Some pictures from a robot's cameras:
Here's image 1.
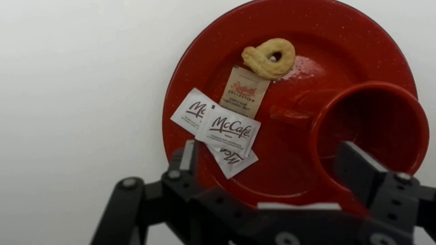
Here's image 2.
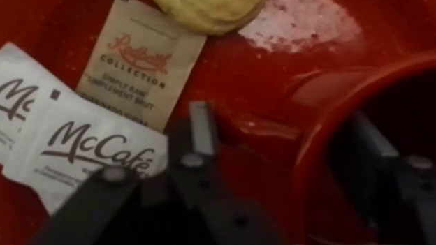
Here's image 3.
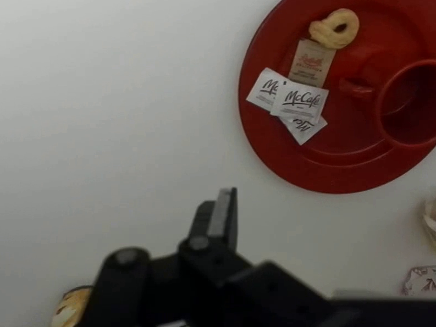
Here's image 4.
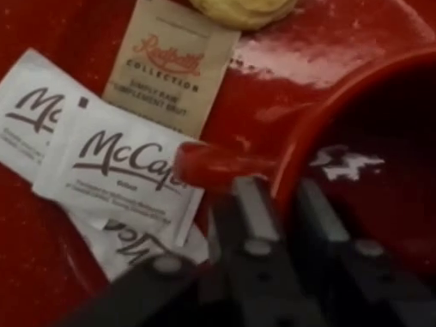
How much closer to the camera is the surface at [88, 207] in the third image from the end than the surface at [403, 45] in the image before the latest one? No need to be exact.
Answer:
13 in
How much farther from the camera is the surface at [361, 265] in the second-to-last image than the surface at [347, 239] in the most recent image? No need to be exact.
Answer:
17 in
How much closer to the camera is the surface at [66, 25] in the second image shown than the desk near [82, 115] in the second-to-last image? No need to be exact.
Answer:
10 in
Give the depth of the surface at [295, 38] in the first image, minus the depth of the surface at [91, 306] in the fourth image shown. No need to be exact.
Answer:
6 in
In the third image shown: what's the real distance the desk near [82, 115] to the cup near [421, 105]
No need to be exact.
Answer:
15 in
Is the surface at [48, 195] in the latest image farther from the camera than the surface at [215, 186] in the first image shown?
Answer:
no
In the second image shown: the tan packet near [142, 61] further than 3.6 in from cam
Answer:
yes
